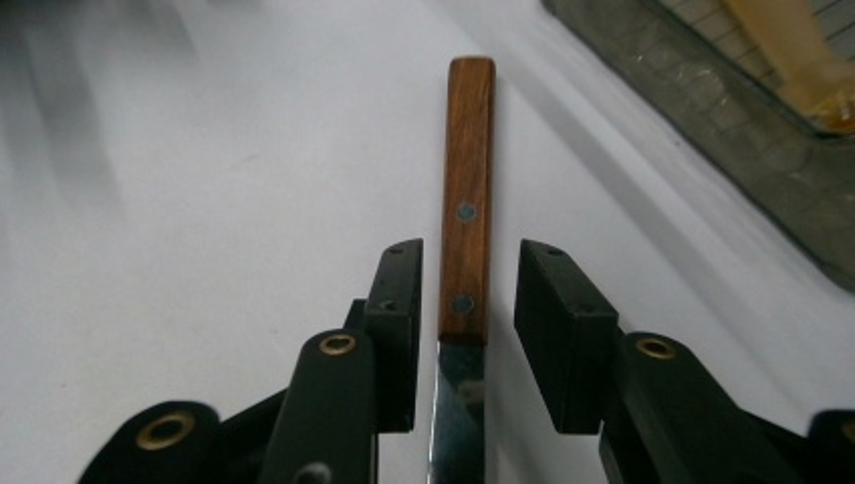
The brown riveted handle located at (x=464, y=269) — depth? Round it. 12 centimetres
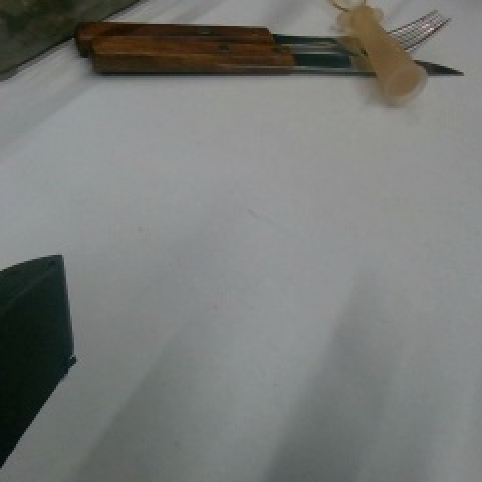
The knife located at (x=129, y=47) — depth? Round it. 20 centimetres
